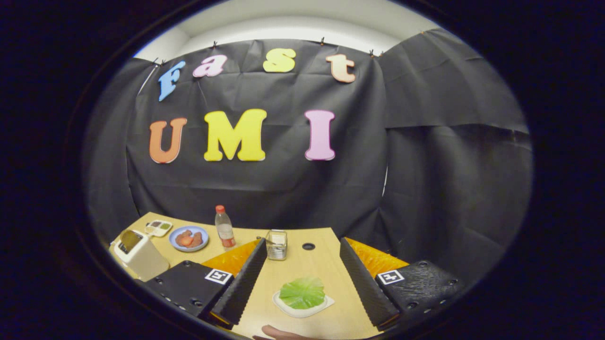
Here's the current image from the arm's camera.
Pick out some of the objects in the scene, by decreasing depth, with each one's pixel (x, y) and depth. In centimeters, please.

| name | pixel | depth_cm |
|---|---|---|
| pink letter | [319, 148] | 79.6 |
| yellow letter | [246, 131] | 72.9 |
| orange letter | [339, 62] | 71.5 |
| wire mesh basket | [277, 242] | 49.2 |
| plastic bottle | [223, 224] | 43.8 |

